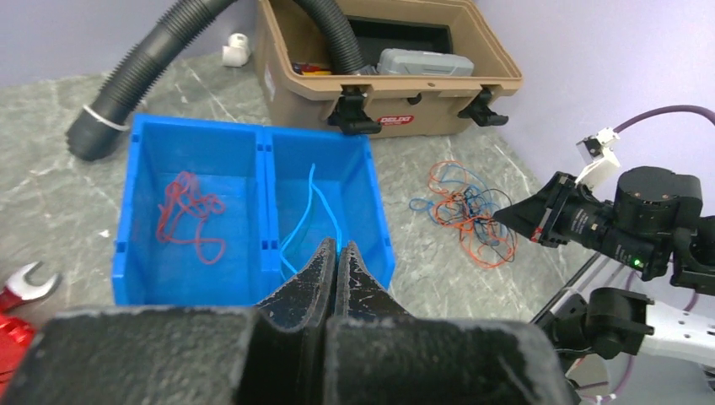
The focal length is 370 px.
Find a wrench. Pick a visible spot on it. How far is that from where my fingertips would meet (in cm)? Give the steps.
Where the fingertips would meet: pixel (341, 247), depth ≈ 14.9 cm
Wrench: pixel (20, 283), depth ≈ 40.2 cm
Ahead = object depth − fingertip depth = 40.2 − 14.9 = 25.3 cm
Right of the fingertips ≈ -36.9 cm
Down from the fingertips ≈ 7.0 cm
Total distance = √(ahead² + right² + down²) = √(25.3² + (-36.9)² + 7.0²) = 45.3 cm
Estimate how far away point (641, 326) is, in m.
0.485
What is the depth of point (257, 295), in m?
0.418
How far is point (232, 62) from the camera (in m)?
0.654
